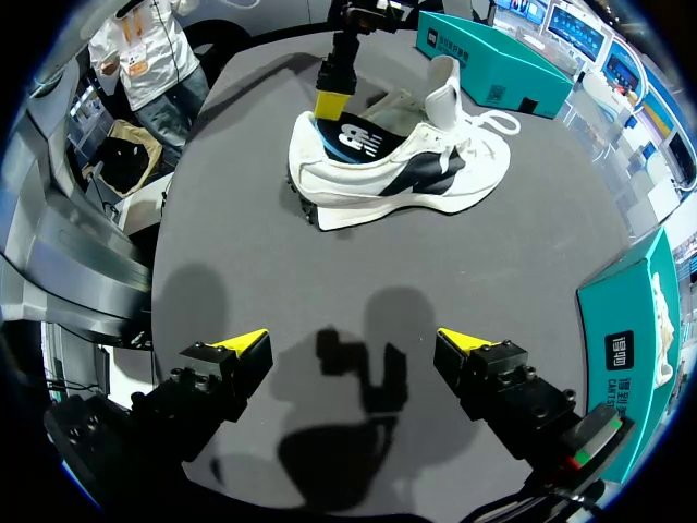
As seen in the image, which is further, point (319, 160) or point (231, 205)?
point (231, 205)

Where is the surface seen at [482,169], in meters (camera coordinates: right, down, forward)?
(0.153, -0.097, 0.232)

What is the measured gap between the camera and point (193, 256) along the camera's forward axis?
0.257m

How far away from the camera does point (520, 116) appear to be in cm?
35.9

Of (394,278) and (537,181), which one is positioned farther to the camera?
(537,181)

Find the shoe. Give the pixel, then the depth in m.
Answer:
(392, 175), 0.197 m

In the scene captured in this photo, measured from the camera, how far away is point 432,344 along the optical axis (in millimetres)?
214

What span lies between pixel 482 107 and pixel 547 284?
1.222 feet

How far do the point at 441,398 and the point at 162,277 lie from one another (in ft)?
1.269

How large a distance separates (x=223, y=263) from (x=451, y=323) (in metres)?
0.272

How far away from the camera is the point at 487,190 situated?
249mm

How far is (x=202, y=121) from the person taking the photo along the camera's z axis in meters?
0.373

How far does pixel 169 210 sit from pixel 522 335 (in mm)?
537

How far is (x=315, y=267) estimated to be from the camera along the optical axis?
249 mm

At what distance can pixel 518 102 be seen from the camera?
0.338m

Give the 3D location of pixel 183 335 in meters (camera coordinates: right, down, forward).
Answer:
(-0.215, 0.106, 0.219)

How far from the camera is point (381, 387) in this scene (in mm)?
200

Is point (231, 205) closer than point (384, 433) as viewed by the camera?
No
